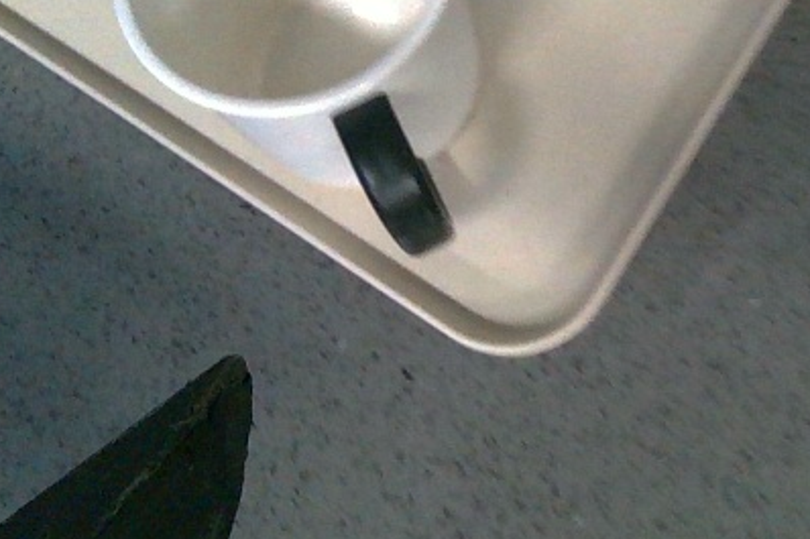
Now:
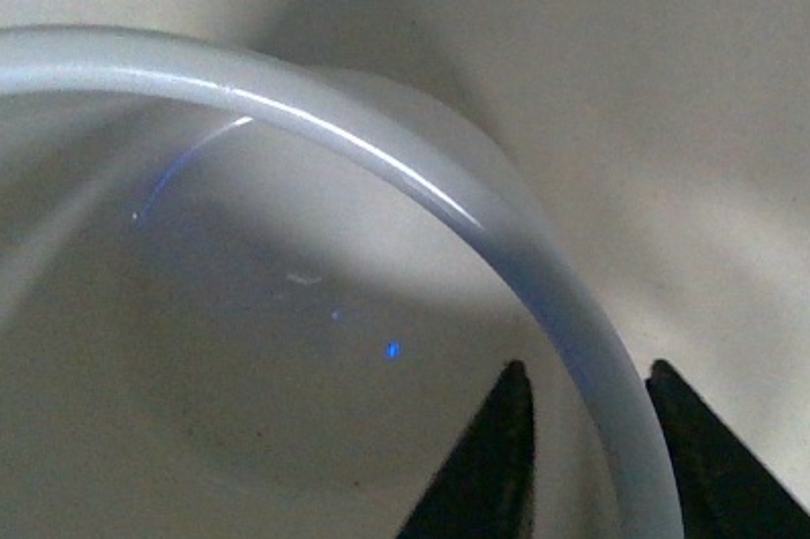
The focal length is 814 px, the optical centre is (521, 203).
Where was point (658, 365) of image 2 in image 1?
on the gripper
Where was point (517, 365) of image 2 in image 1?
on the gripper
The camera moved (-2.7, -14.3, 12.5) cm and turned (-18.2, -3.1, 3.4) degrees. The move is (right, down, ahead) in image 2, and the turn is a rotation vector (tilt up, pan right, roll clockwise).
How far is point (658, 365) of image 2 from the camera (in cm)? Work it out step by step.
Same point in image 1: it moves with the camera, so can't triangulate
Depth ~ 9.7 cm
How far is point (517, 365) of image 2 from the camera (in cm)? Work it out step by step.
Same point in image 1: it moves with the camera, so can't triangulate
Depth ~ 9.7 cm
